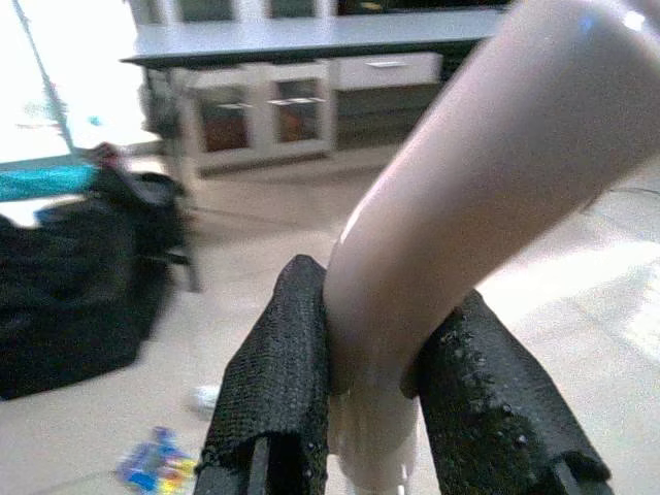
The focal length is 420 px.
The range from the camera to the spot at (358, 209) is 7.0 cm.
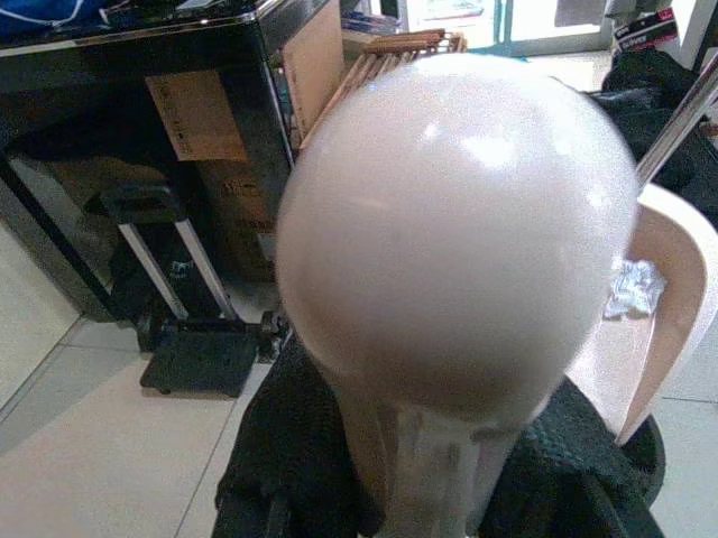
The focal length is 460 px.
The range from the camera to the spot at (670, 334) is 43.3 cm.
